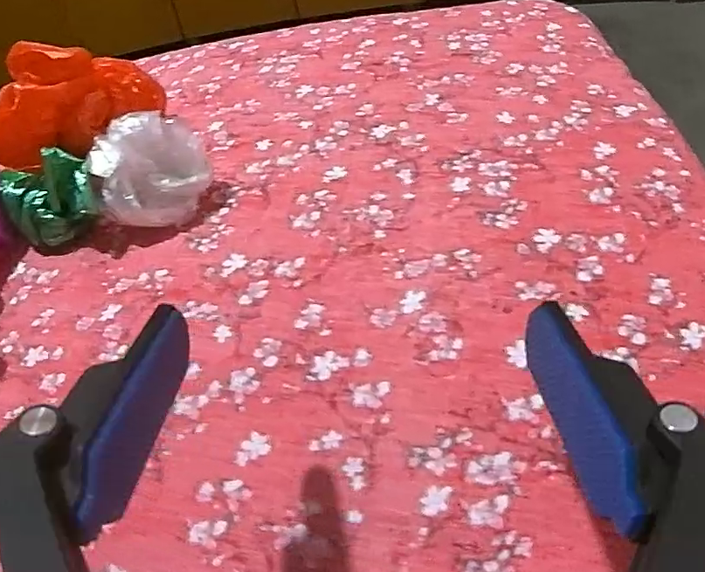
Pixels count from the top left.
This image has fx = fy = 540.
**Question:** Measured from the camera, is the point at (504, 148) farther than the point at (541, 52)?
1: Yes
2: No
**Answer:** 2: No

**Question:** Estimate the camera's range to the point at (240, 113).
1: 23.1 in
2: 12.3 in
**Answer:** 2: 12.3 in

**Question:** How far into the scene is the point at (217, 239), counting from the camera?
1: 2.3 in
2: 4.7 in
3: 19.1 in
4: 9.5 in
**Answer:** 4: 9.5 in

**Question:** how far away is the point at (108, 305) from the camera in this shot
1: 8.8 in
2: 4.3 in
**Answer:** 1: 8.8 in

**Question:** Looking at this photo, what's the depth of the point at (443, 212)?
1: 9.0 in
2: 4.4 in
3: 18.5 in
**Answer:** 1: 9.0 in

